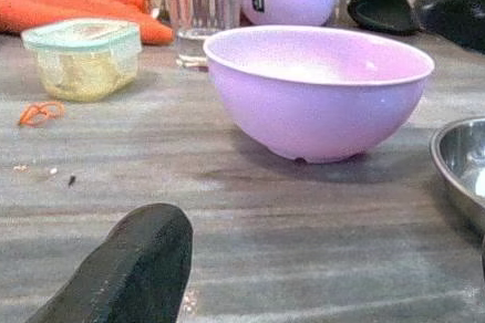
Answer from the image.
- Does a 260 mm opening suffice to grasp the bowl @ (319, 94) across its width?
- Yes.
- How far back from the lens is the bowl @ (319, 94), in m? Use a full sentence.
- The range from the camera to the bowl @ (319, 94) is 0.223 m.
